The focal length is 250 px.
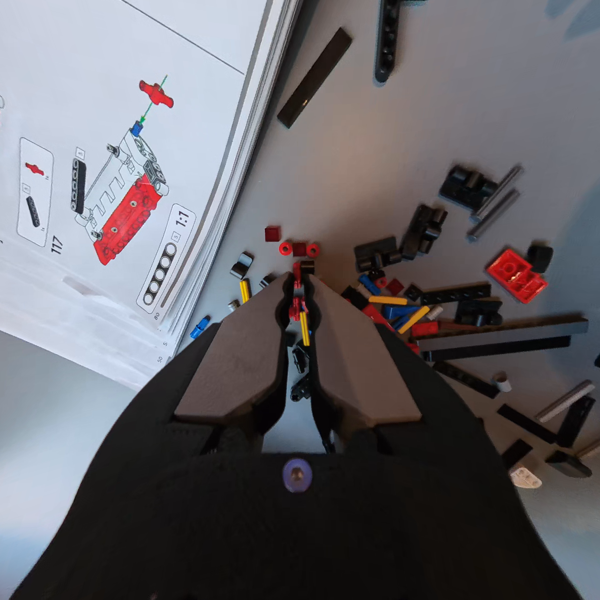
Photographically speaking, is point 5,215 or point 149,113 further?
point 5,215

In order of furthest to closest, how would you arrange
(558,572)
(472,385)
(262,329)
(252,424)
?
(472,385) → (262,329) → (252,424) → (558,572)

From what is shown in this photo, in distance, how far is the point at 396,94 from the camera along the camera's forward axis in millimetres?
129

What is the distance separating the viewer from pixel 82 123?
0.12 meters

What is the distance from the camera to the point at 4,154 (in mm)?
132

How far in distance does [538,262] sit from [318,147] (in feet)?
0.45

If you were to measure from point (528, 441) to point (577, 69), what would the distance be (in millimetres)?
225

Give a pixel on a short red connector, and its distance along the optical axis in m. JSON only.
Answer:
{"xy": [298, 249], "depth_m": 0.148}

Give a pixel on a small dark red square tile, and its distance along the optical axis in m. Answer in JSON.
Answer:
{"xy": [272, 233], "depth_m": 0.146}

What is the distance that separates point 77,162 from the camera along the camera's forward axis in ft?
0.42

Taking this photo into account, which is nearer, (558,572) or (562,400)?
(558,572)

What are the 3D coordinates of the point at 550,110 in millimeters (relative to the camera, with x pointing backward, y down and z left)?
(-128, -97, -128)

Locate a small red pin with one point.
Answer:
[296, 307]

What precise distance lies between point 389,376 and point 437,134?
13.3 cm

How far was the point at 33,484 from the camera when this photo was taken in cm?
20.9

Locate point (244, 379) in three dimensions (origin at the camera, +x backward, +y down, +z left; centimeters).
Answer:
(-7.4, 2.3, 1.6)

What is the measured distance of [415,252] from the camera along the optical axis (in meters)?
0.14

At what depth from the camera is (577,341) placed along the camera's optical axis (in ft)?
0.53

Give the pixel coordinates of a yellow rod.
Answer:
[304, 327]

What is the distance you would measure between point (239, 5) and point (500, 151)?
0.457 ft

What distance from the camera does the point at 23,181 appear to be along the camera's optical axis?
0.14 m
